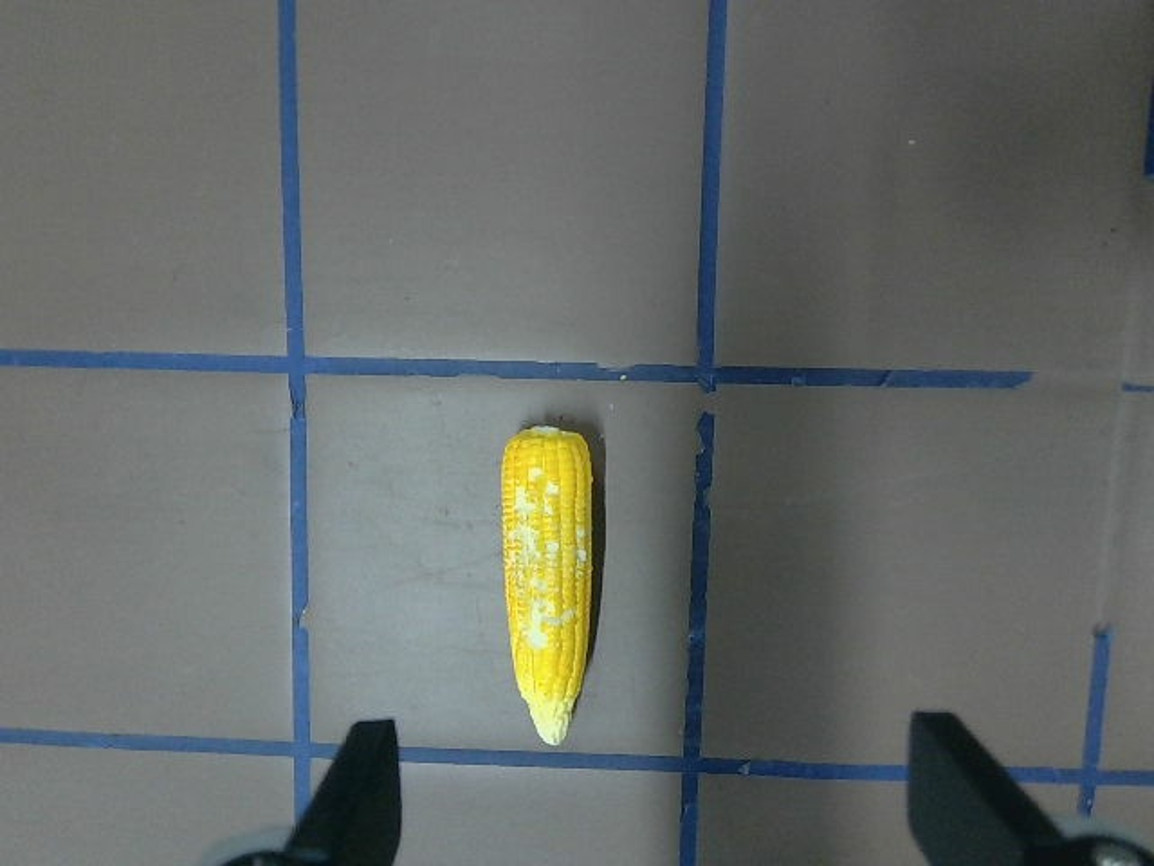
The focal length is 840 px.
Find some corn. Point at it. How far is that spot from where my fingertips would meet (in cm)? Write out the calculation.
Where the fingertips would meet: at (646, 736), depth ≈ 16.0 cm
Corn: at (547, 477), depth ≈ 49.9 cm
Ahead = object depth - fingertip depth = 49.9 - 16.0 = 33.9 cm
Right of the fingertips ≈ -3.3 cm
Down from the fingertips ≈ -3.3 cm
Total distance = √(ahead² + right² + down²) = √(33.9² + (-3.3)² + (-3.3)²) = 34.2 cm
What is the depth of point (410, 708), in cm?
57.5
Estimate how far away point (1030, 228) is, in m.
0.521
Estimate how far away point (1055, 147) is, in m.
0.515
